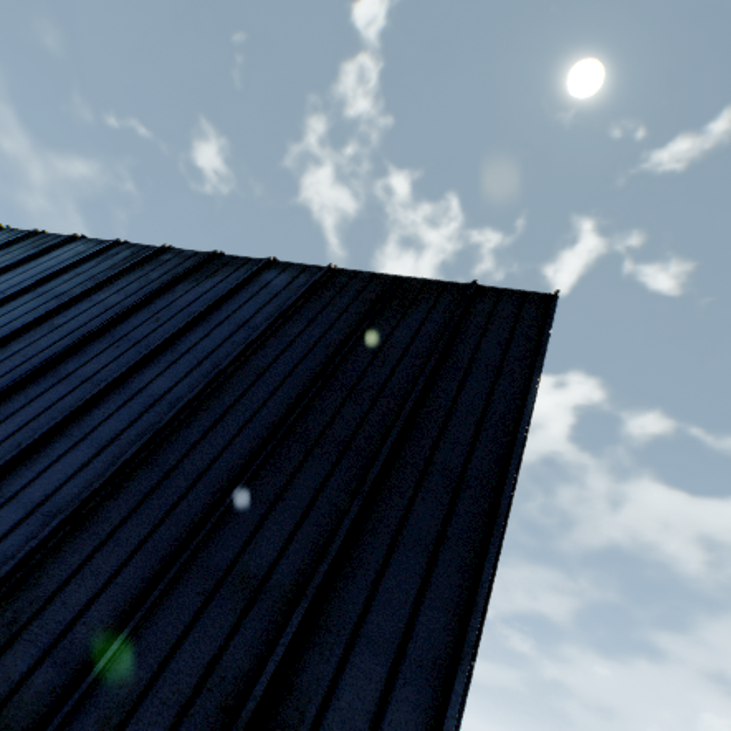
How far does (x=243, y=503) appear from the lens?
574cm

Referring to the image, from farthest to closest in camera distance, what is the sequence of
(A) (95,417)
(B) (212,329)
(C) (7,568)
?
(B) (212,329) > (A) (95,417) > (C) (7,568)

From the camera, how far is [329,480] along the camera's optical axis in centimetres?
605

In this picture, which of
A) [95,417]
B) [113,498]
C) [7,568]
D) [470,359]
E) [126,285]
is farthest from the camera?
[126,285]

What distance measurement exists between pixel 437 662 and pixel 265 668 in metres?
1.42

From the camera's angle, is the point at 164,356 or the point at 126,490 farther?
the point at 164,356

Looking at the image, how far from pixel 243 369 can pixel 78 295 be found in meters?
4.68

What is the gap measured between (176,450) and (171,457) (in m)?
0.13

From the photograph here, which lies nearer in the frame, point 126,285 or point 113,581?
point 113,581

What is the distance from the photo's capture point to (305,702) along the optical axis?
3989mm

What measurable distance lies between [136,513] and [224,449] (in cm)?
133

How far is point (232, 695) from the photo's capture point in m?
4.01

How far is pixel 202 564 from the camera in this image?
506 centimetres

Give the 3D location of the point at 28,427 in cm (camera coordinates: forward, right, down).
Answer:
(690, -467, 85)

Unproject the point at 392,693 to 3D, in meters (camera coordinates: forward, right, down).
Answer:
(4.07, 0.22, 2.62)

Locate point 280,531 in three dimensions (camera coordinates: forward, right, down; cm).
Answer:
(542, -90, 176)

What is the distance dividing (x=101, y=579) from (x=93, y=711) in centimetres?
129

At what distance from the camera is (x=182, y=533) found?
5386mm

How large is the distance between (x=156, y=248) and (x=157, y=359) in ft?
16.1

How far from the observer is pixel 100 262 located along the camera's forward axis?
39.1ft

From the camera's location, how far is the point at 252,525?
5.49 m

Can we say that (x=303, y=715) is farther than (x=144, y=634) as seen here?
No

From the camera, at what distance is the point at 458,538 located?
211 inches
